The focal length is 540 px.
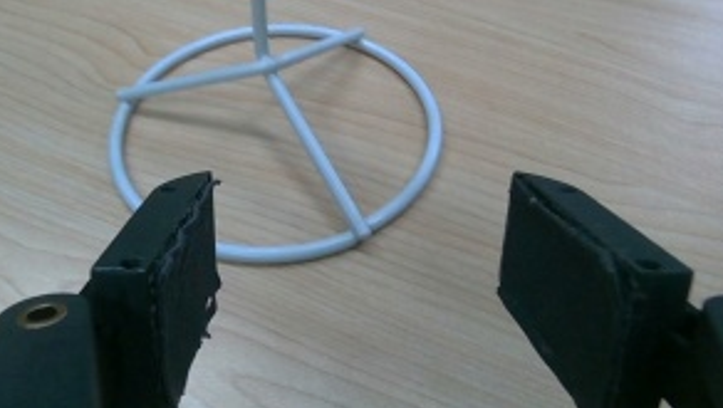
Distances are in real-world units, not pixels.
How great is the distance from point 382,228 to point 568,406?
76mm

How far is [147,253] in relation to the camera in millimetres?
69

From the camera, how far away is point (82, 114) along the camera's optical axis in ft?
0.711

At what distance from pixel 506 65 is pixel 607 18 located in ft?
0.231

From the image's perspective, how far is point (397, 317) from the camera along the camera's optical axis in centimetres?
16.9

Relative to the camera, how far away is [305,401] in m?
0.151

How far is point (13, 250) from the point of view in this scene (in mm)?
174

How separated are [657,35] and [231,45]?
20.6 centimetres

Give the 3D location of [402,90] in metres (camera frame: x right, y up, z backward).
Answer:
(0.017, 0.050, -0.235)

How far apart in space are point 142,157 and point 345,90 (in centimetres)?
9.0

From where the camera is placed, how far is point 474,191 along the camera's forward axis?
0.661 ft

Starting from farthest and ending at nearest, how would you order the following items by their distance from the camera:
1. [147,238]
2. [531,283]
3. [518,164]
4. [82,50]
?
1. [82,50]
2. [518,164]
3. [531,283]
4. [147,238]

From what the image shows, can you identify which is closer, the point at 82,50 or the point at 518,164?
the point at 518,164

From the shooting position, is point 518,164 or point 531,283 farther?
point 518,164

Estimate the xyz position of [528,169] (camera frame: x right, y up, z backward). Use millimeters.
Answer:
(63, 13, -210)

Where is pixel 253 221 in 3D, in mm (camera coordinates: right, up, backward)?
(-38, -6, -188)

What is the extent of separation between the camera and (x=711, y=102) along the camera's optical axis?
23.9 centimetres

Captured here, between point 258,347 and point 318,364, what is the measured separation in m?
0.018

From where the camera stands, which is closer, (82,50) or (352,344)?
(352,344)

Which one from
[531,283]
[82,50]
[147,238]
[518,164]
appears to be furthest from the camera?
[82,50]

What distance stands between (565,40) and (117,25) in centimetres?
22.1

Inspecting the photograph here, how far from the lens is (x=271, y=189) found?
197 mm

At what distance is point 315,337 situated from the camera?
0.534ft
